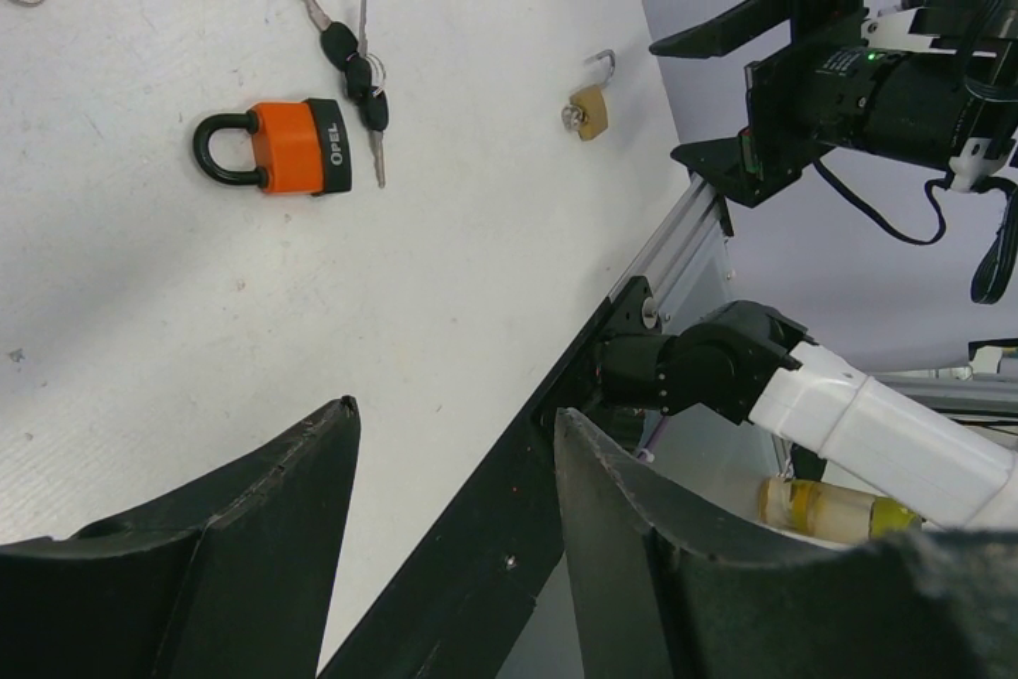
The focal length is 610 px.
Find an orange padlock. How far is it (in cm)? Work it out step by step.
Position in the image: (296, 130)
Edge pixels: (196, 155), (348, 144)
Size in the image = √((348 - 196)² + (155 - 144)²) = 152 px
Real size ≈ 7.1 cm
Distance from the camera = focal length · real size / size in the image = 610 · 7.1 / 152 = 28.5 cm
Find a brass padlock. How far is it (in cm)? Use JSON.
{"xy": [584, 116], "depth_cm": 49.0}
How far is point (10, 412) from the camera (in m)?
0.229
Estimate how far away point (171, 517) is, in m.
0.079
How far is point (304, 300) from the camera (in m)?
0.319
